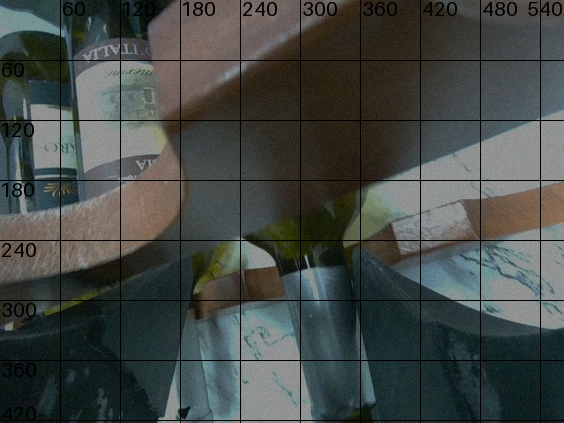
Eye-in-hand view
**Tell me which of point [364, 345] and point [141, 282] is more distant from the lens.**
Point [364, 345].

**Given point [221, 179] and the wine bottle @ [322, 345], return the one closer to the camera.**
Point [221, 179].

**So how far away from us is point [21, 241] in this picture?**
7.3 centimetres.

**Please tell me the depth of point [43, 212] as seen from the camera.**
7.6 centimetres.

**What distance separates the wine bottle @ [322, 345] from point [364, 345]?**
1.7 centimetres.

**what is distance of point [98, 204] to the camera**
7.3 centimetres.

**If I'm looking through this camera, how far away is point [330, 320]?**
12.8 centimetres.

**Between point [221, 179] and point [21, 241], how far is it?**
4.9 centimetres.

